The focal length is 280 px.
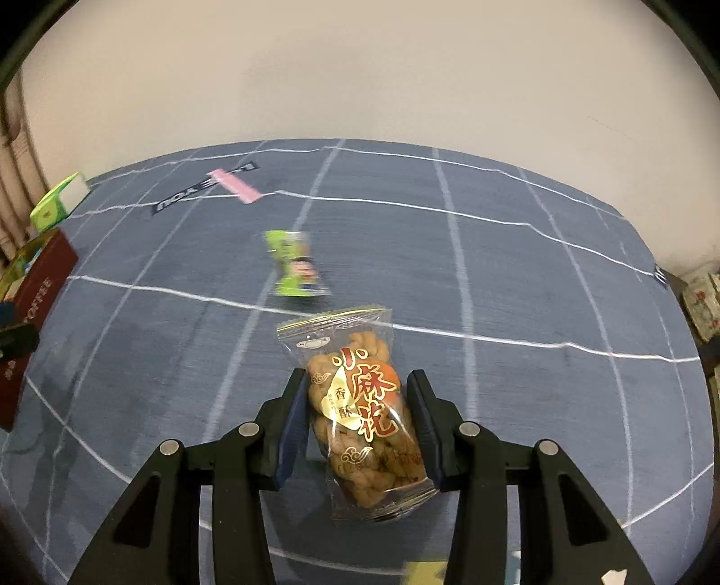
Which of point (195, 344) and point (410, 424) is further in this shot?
point (195, 344)

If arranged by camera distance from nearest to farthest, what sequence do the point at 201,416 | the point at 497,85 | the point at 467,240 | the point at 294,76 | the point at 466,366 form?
the point at 201,416
the point at 466,366
the point at 467,240
the point at 497,85
the point at 294,76

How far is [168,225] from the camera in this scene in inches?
8.62

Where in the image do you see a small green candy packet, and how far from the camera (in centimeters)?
(295, 266), 15.9 centimeters

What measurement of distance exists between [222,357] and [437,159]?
0.316m

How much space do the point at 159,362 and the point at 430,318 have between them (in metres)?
0.166

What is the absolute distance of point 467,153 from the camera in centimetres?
32.3

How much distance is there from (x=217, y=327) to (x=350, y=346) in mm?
85

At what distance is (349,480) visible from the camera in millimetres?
86

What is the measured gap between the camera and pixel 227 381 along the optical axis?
0.131 m

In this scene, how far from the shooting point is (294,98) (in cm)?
30.1

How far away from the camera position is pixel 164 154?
14.66 inches

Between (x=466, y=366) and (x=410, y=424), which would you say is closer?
(x=410, y=424)

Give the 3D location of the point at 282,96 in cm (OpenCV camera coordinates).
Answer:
(-10.6, -29.5, 29.9)

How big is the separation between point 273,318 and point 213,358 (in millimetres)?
42

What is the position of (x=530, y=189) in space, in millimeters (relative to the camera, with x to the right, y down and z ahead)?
(215, -144, 275)

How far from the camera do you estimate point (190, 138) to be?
13.79 inches

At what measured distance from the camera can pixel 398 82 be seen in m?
0.269
